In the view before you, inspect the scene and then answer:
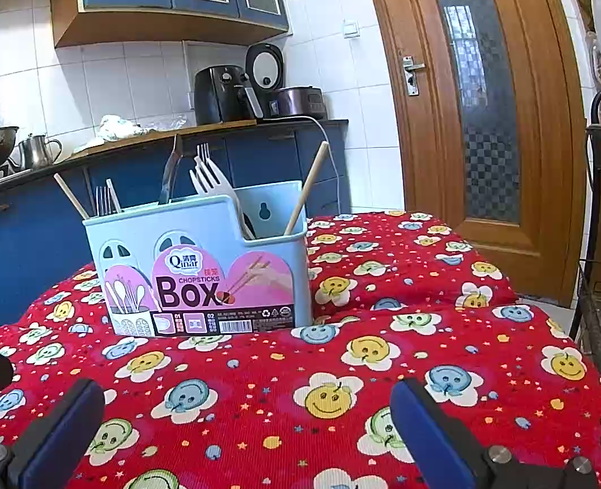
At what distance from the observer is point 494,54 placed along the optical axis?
3.663 feet

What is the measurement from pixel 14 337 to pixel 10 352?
0.104ft

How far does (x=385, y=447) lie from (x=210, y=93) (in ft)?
4.62

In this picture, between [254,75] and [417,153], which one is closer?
[417,153]

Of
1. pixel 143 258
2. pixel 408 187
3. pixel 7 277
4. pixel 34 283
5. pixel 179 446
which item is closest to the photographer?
pixel 179 446

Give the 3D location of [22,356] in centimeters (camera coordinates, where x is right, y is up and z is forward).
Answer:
(-26.6, -10.4, 24.3)

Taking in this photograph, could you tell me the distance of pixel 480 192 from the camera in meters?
1.36

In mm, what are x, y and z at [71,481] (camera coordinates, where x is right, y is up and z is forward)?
(-116, -123, 120)

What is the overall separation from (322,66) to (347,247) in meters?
1.47

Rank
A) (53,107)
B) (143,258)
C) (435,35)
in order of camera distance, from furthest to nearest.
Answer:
(435,35) → (53,107) → (143,258)

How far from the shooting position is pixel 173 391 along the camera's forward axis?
19.7 centimetres

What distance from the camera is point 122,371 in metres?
0.22

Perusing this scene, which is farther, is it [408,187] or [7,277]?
[408,187]

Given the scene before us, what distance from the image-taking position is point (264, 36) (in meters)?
1.61

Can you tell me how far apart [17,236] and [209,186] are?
628 millimetres

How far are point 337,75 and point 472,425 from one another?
1.70 metres

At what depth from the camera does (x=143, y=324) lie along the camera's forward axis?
0.28 m

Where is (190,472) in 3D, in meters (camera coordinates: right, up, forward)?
(-0.050, -0.110, 0.135)

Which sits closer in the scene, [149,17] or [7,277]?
[7,277]

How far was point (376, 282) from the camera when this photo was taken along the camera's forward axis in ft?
1.06

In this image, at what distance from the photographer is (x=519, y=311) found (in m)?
0.24

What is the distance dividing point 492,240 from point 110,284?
1.51 metres

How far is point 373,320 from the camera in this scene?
0.26 meters
